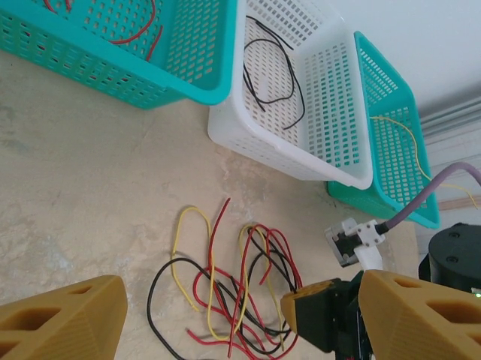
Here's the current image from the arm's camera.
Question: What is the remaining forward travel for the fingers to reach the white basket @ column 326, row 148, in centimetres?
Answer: Approx. 38.2 centimetres.

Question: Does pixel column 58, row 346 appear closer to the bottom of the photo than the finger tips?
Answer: Yes.

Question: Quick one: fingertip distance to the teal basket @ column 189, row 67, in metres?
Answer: Approx. 0.275 metres.

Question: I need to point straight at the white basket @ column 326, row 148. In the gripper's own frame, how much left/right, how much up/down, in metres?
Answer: Right 0.141 metres / down 0.093 metres.

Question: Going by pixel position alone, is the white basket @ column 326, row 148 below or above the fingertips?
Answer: Above.

